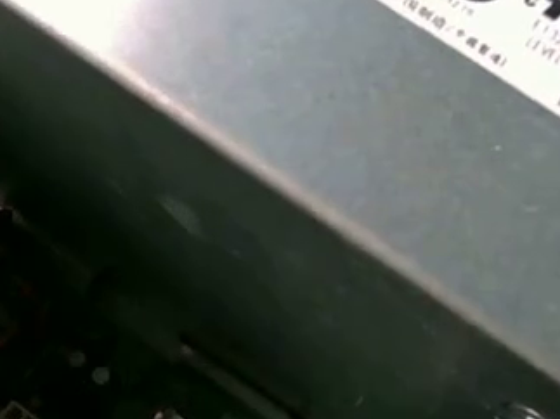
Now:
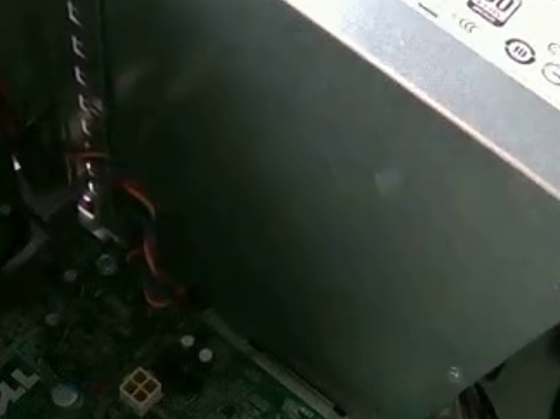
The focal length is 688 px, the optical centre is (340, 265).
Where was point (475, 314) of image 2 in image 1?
[394, 400]
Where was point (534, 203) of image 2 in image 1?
[412, 303]
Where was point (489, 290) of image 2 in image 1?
[398, 384]
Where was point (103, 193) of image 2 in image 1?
out of view
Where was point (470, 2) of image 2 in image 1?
out of view
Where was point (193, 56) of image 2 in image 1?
out of view
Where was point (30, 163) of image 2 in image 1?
out of view
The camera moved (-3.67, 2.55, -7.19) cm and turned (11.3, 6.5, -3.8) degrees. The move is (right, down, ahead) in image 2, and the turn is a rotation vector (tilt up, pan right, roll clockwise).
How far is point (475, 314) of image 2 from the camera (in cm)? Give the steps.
Same point in image 1: (394, 400)
Lens distortion: small
With the camera's turn undone = (394, 400) rotated by (-11.3, -6.5, 3.8) degrees = (302, 549)
Parallax in y = 549 - 314 = 235 px
Pixels from centre = 549 - 265 = 284 px
Depth = (focal length * move down - pixels from centre * move ahead) / parallax = (688 * 2.55 - 284 * (-7.19)) / 235 = (1754.4 - (-2041.96)) / 235 = 3796.36 / 235 = 16.2 cm
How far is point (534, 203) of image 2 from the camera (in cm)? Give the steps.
Same point in image 1: (412, 303)
Lens distortion: small
With the camera's turn undone = (412, 303) rotated by (-11.3, -6.5, 3.8) degrees = (327, 444)
Parallax in y = 444 - 203 = 241 px
Pixels from centre = 444 - 265 = 179 px
Depth = (focal length * move down - pixels from centre * move ahead) / parallax = (688 * 2.55 - 179 * (-7.19)) / 241 = (1754.4 - (-1287.01)) / 241 = 3041.41 / 241 = 12.6 cm
